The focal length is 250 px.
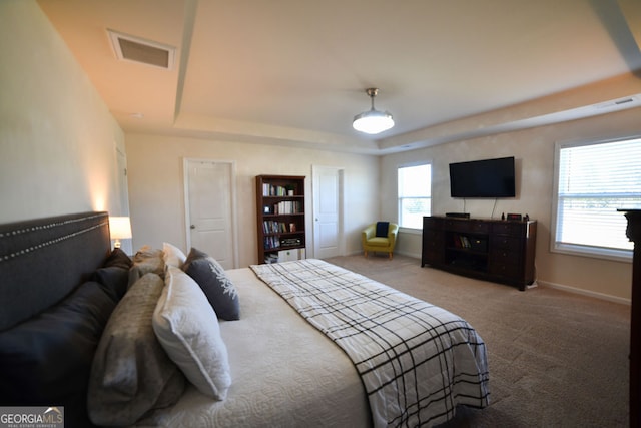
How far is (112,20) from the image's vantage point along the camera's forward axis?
1464 millimetres

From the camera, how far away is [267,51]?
84.9 inches

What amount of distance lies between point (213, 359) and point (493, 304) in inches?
135

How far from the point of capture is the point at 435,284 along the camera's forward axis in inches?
154

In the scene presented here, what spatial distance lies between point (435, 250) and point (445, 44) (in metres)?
3.55

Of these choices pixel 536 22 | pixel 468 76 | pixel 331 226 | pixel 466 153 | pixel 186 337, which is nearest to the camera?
pixel 186 337

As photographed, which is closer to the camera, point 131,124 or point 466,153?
point 131,124

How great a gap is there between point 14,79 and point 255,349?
159 cm

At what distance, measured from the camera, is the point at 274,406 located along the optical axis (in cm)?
96

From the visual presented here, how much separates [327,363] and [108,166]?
2.97 meters

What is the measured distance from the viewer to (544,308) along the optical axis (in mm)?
3039

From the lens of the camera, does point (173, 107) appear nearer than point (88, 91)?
No

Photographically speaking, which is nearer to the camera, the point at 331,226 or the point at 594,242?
the point at 594,242

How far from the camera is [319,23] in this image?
1.82 metres

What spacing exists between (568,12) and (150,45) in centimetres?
287

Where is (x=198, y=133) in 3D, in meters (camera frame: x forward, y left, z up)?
(3.95, 1.90, 1.25)

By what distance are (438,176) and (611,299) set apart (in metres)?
2.94

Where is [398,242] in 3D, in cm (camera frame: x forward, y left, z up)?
(599, -183, -66)

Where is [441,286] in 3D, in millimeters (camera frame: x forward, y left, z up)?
(3824, -1820, -1088)

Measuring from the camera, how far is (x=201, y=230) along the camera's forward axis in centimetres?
443

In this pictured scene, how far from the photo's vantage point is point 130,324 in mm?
953

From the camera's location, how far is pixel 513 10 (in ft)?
5.62

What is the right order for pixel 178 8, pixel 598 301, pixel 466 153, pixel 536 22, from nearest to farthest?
pixel 178 8
pixel 536 22
pixel 598 301
pixel 466 153
